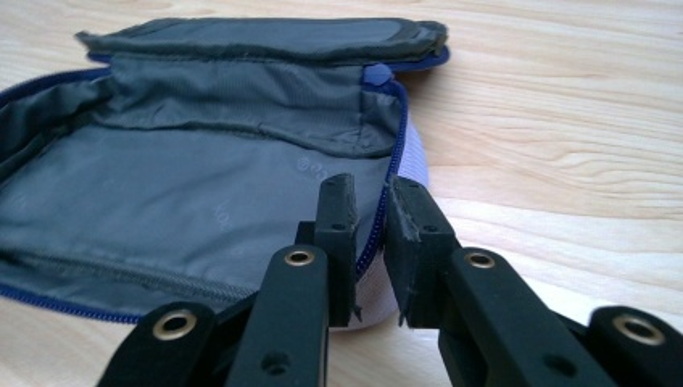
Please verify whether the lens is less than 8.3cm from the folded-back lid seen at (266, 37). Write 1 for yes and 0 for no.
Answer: 0
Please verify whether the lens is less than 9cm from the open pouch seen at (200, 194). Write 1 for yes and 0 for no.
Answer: 0
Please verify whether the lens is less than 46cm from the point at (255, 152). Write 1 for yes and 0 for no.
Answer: 1
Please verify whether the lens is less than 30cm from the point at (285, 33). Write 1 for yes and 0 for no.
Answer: 1
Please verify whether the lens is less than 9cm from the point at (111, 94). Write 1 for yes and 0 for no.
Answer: 0
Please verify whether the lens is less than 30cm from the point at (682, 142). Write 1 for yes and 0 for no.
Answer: 1
